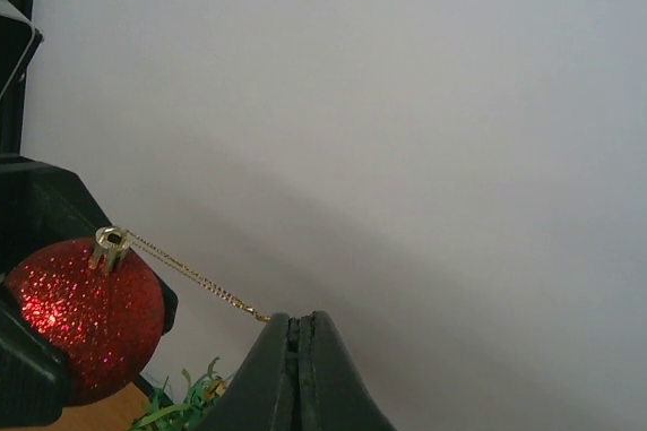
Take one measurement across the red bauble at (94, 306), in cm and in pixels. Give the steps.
Actual span ≈ 4.5 cm
Opposite edges: (60, 243), (133, 378)
Span in pixels = √((133 - 60)² + (378 - 243)²) = 153 px
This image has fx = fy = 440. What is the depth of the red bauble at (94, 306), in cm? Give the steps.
Depth = focal length · actual span / span in pixels = 440 · 4.5 / 153 = 12.9 cm
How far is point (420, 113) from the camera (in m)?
0.41
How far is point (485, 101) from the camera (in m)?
0.38
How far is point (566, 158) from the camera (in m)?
0.36
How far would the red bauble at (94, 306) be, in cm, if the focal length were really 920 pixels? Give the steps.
Depth = focal length · actual span / span in pixels = 920 · 4.5 / 153 = 27.1 cm
